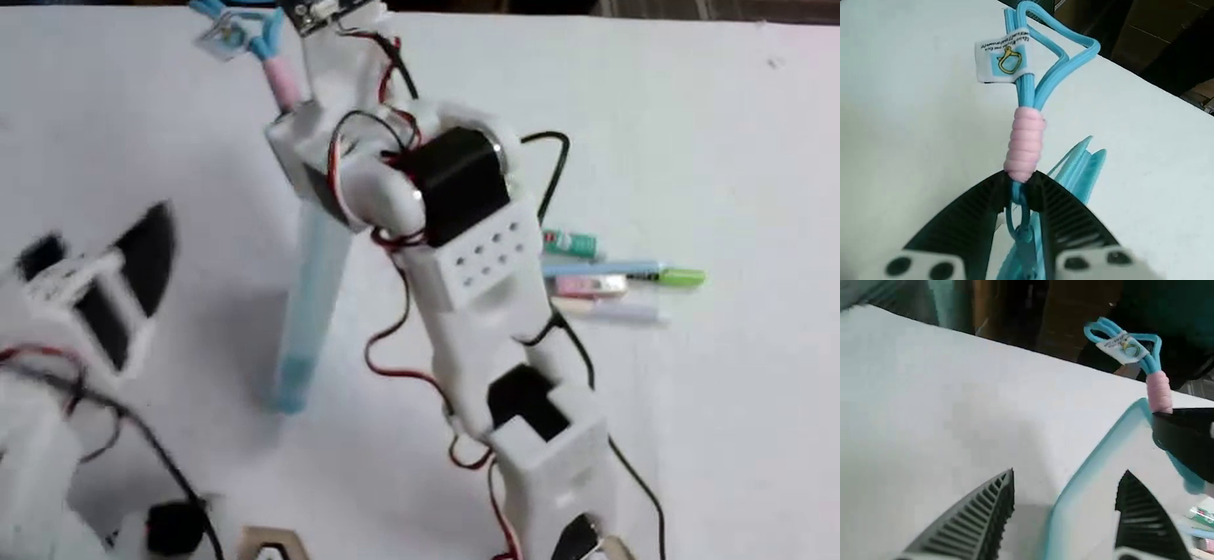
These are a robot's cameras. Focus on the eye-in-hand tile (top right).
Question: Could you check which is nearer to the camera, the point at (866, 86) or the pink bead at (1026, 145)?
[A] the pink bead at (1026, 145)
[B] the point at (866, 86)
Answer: A

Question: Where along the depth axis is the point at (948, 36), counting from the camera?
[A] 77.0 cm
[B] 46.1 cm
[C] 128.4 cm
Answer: B

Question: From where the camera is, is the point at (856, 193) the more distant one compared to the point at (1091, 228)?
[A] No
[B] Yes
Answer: B

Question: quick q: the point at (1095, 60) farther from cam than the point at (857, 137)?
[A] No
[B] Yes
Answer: B

